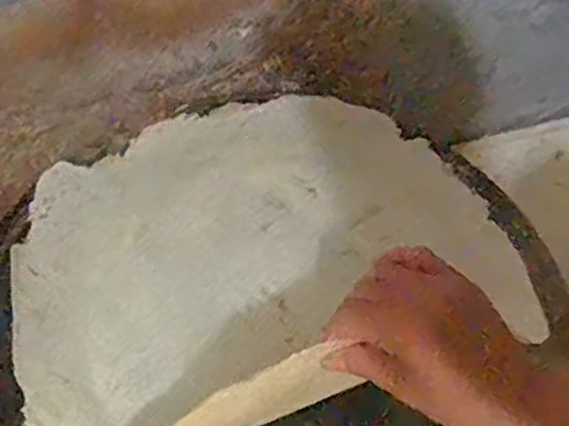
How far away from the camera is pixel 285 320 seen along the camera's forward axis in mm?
623

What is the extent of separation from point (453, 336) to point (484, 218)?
0.282 m

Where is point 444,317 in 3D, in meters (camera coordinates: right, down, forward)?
(0.097, 0.064, 0.443)

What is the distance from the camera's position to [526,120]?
3.549ft

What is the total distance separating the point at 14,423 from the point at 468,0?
2.350 feet

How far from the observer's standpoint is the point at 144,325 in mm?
622

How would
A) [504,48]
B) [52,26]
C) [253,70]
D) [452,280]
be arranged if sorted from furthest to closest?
[504,48] → [253,70] → [52,26] → [452,280]

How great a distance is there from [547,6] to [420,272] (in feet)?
2.084

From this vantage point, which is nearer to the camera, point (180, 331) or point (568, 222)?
point (180, 331)

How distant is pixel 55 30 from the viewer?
785 millimetres

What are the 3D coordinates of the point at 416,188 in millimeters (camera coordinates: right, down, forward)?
(128, -24, 711)

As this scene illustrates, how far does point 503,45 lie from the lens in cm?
99.3

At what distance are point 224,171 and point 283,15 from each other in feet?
0.778

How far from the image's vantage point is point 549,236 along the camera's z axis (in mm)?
1060

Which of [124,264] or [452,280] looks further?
[124,264]

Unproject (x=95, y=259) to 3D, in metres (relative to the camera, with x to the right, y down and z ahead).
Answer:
(-0.170, 0.042, 0.656)

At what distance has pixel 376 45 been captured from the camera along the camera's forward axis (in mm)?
927

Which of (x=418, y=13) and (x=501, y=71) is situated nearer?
(x=418, y=13)

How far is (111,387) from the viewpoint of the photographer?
0.587 metres

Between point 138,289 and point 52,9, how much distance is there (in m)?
0.326

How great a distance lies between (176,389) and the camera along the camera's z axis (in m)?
0.590

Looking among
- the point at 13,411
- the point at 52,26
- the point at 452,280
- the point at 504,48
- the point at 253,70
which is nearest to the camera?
the point at 452,280

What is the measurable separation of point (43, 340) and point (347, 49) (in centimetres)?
52.3
